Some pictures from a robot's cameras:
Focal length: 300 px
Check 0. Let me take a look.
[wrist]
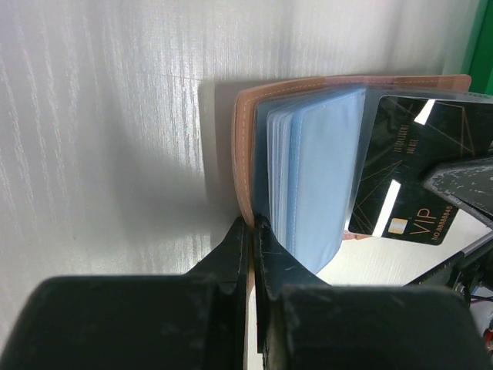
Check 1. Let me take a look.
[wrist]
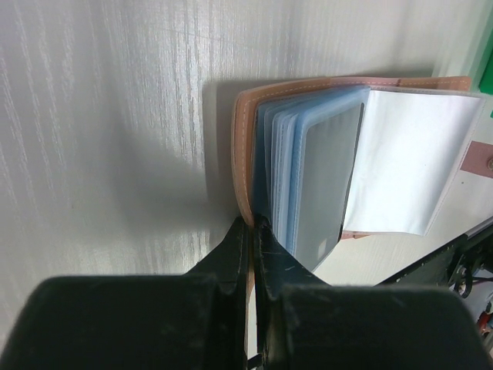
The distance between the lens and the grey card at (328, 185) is 14.0 centimeters.
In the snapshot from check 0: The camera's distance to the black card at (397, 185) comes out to 16.0 centimeters.
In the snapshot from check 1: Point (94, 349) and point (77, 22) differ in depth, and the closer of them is point (94, 349).
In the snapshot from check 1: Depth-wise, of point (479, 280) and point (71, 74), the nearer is point (71, 74).
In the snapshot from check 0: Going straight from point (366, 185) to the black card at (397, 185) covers 1.6 centimeters.
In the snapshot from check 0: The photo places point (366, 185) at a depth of 16.4 centimeters.
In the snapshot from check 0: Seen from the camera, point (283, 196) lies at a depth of 12.4 centimeters.
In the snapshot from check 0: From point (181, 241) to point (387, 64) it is 14.2 centimeters.
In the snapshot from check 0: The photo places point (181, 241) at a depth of 13.4 centimeters.
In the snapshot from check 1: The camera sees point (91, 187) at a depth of 10.2 centimeters.
